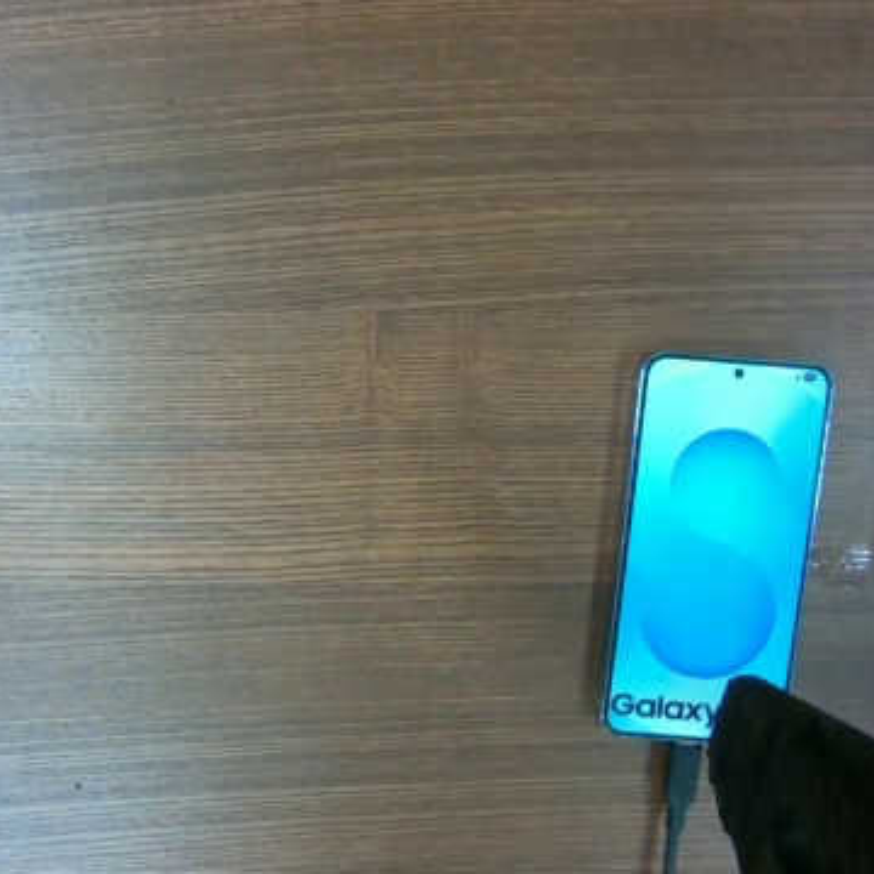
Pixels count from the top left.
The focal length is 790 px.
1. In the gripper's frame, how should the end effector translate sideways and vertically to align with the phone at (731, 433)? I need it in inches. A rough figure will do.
6 in right; 2 in down
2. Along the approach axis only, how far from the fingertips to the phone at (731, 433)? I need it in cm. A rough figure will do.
roughly 19 cm
